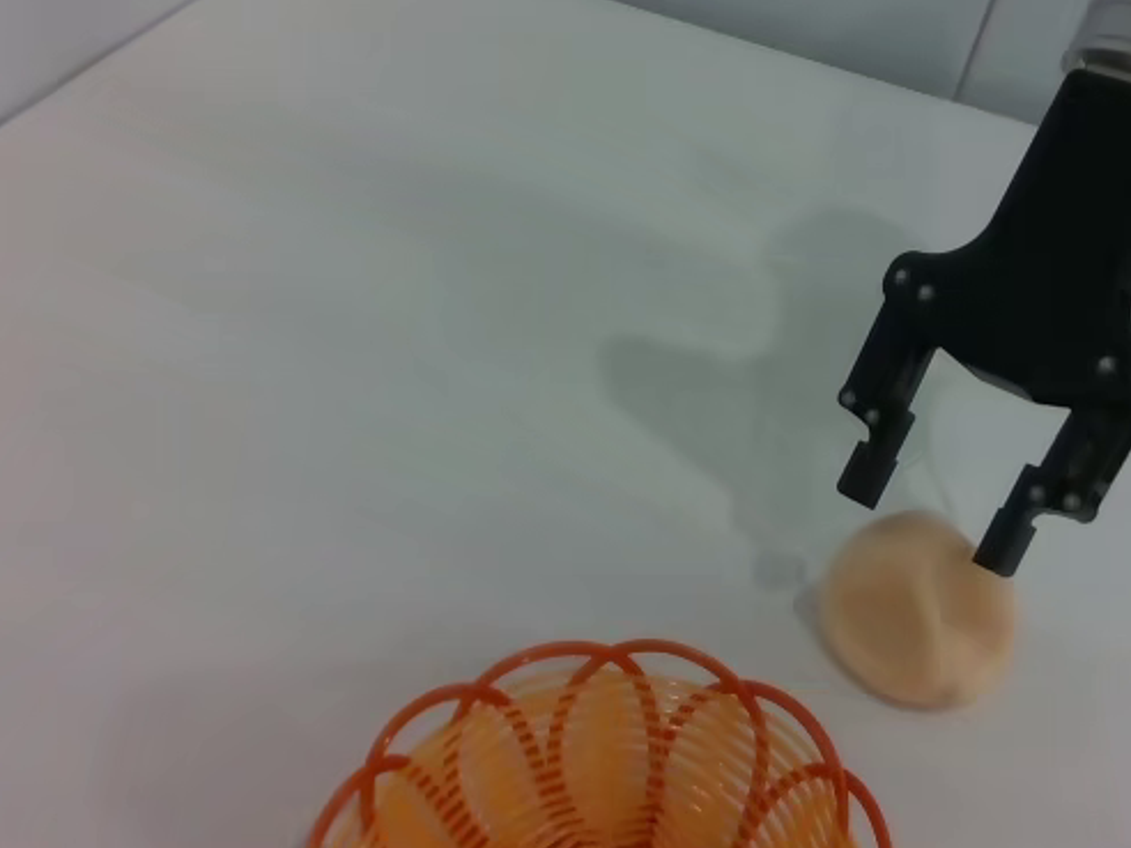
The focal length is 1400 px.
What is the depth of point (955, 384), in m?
0.594
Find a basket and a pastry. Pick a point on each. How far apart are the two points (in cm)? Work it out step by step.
Basket: pixel (603, 803), depth ≈ 37.0 cm
Pastry: pixel (916, 617), depth ≈ 43.9 cm
Gap across the image ≈ 10.3 cm
Depth gap = 43.9 − 37.0 = 6.9 cm
Straight-line distance = √(gap across the image² + depth gap²) = √(10.3² + 6.9²) = 12.4 cm
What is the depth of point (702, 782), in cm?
37.8
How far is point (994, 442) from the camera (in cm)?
56.6
